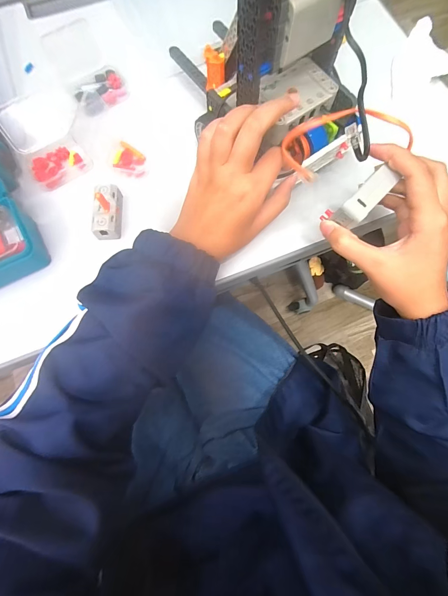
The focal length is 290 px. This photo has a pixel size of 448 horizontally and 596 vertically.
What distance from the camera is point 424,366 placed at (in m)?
0.246

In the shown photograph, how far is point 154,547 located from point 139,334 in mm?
229

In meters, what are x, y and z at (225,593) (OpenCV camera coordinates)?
(0.001, 0.211, 0.206)

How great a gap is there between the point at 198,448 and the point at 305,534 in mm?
230

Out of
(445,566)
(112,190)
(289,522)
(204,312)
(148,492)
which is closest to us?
(445,566)

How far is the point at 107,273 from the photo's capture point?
0.825ft

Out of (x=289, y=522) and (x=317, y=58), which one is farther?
(x=317, y=58)

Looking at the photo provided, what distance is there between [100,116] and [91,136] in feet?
0.111

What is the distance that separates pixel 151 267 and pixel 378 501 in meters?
0.253

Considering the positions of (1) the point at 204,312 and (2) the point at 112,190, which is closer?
(1) the point at 204,312

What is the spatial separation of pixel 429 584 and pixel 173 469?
27.9cm

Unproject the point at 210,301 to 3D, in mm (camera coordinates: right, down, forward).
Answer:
(-13, 4, 273)

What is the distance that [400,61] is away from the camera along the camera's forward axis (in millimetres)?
369

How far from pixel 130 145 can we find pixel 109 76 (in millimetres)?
103

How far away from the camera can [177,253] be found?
0.258m

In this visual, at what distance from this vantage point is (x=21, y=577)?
164 mm

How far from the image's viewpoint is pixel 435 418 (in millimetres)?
256

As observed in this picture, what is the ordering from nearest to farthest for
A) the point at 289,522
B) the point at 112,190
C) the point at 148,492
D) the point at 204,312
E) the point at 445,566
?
the point at 445,566 → the point at 289,522 → the point at 204,312 → the point at 112,190 → the point at 148,492

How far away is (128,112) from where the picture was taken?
0.359 m

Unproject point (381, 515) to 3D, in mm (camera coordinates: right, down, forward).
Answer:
(112, 155, 206)

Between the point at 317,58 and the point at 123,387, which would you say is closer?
the point at 123,387

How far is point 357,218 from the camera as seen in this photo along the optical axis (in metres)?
0.229

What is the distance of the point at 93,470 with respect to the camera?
0.710 ft
